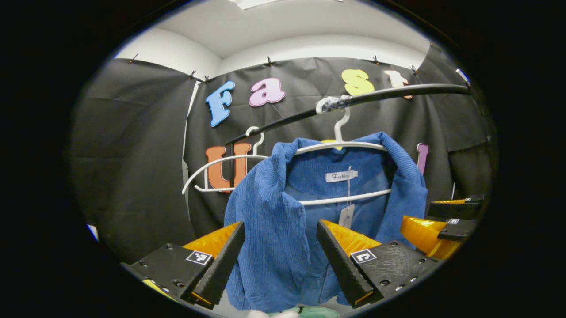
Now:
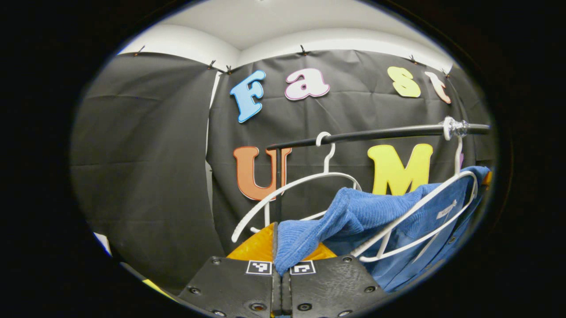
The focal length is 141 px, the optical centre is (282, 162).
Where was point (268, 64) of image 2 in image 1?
[238, 75]
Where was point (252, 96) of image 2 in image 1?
[222, 104]
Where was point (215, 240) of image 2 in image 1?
[190, 232]
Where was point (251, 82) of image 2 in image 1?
[223, 91]
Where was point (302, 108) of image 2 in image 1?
[261, 113]
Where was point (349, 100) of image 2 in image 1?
[301, 104]
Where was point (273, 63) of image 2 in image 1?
[243, 74]
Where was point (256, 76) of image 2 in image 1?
[227, 86]
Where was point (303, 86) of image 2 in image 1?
[264, 94]
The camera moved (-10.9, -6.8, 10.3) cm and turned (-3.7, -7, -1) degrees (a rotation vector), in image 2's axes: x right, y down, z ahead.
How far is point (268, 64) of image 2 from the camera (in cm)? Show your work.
In image 1: (238, 75)
Lens distortion: too large to triangulate
Estimated depth ~ 63.2 cm
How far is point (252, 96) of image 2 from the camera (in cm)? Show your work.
In image 1: (222, 104)
Lens distortion: too large to triangulate
Estimated depth ~ 64.6 cm
